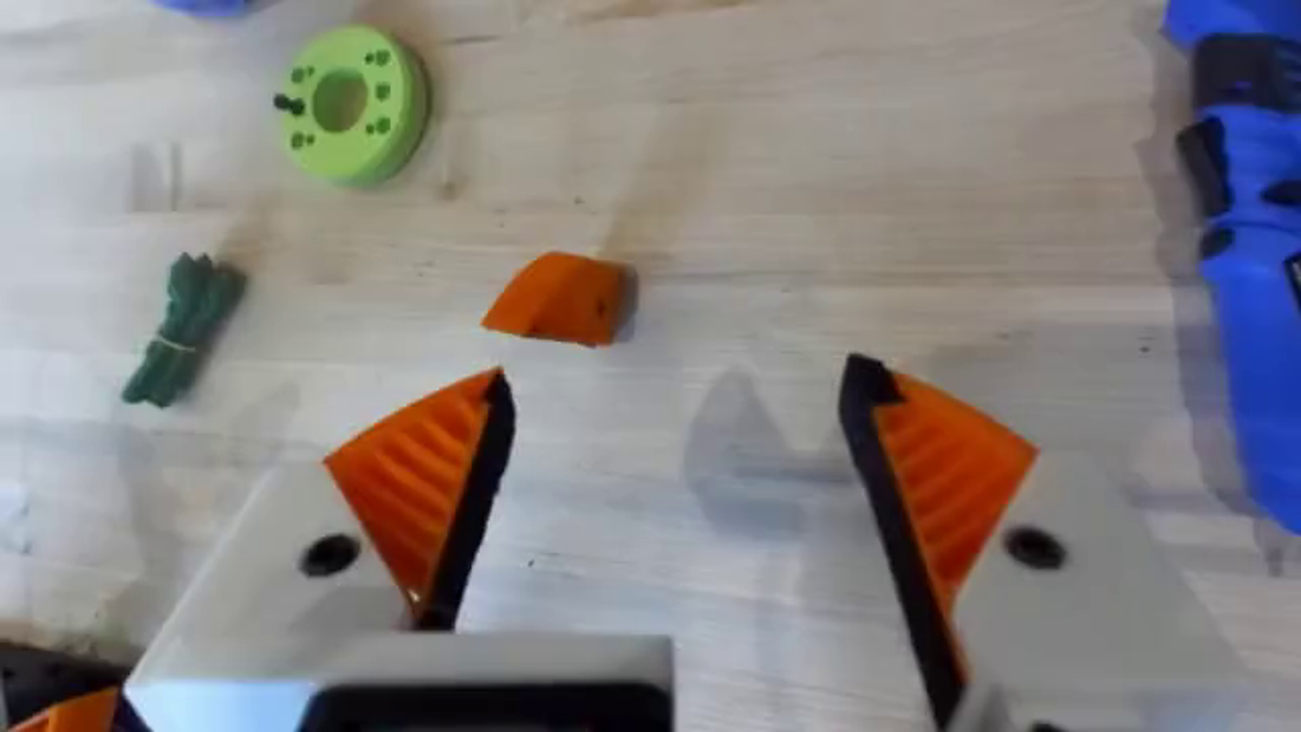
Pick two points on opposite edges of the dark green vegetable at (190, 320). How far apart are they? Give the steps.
True size ≈ 9.2 cm
Endpoints: (158, 405), (214, 261)
Size in the image = √((214 − 158)² + (405 − 261)²) = 155 px
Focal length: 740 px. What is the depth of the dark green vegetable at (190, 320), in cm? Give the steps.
Distance from the camera = focal length × true size / size in the image = 740 × 9.2 / 155 = 43.9 cm
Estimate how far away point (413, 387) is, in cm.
40.7
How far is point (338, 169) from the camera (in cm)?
41.1
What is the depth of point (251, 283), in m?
0.45
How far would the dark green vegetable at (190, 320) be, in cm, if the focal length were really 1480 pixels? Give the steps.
Distance from the camera = focal length × true size / size in the image = 1480 × 9.2 / 155 = 87.8 cm
